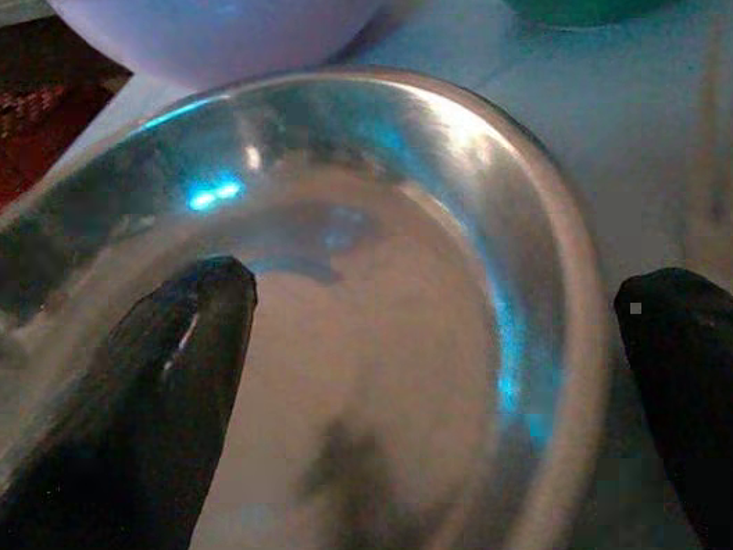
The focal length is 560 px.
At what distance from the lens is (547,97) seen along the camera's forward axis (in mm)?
157

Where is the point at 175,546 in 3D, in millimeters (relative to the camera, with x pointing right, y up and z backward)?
(-24, -34, -73)

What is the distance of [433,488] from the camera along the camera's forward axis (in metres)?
0.103

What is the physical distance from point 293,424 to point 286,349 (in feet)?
0.063

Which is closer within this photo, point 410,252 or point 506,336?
point 506,336

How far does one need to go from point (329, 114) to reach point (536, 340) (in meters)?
0.081

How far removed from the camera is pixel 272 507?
113 millimetres

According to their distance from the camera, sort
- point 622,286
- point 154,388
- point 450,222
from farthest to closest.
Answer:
point 450,222 → point 622,286 → point 154,388

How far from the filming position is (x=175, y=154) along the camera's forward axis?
16.3 cm

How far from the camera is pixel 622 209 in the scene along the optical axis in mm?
126

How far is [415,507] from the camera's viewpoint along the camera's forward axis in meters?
0.103

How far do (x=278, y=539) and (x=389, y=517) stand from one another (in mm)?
22

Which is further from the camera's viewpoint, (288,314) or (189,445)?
(288,314)

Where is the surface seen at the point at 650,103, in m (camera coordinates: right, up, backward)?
(0.073, 0.044, -0.142)

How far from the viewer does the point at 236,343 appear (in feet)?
0.302

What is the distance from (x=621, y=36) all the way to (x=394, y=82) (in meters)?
0.076

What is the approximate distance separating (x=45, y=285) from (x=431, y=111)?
4.60 inches

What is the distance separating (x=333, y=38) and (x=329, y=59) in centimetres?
1.1

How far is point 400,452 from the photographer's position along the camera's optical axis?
0.110 meters

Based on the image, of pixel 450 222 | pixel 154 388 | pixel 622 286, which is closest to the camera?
pixel 154 388

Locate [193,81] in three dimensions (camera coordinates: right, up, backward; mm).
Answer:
(-56, 63, -181)

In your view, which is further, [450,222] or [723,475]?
[450,222]

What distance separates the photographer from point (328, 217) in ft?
0.499
